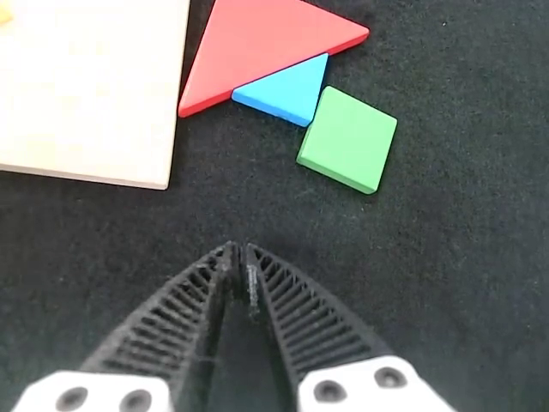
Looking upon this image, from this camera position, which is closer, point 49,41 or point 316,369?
point 316,369

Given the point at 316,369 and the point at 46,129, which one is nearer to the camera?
the point at 316,369

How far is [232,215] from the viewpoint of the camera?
0.152m

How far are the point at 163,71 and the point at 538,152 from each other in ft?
0.602

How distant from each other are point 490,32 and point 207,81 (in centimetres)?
15.3

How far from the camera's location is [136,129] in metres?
0.147

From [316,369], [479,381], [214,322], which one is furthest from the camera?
[479,381]

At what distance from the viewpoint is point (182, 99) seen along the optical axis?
0.503 ft

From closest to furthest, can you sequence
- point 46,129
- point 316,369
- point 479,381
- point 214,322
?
point 316,369 < point 214,322 < point 46,129 < point 479,381

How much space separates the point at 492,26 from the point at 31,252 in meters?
0.237

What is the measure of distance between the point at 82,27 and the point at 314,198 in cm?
11.3

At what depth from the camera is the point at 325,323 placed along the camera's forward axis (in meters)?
0.094

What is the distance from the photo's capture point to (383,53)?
184 mm

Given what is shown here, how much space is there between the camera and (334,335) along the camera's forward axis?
90 mm

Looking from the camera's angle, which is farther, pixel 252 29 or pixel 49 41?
pixel 252 29

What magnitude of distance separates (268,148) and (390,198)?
5.8 cm

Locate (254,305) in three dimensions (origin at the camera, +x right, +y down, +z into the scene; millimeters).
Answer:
(-5, 32, 118)

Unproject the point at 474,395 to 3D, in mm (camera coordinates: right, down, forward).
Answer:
(86, 82, 163)

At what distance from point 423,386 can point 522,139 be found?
6.60 inches

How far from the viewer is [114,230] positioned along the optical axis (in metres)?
0.141

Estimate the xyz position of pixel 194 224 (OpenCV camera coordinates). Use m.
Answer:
(-0.029, 0.009, 0.148)

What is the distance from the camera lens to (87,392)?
2.88 inches

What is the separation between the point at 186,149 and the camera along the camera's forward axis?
0.499 feet
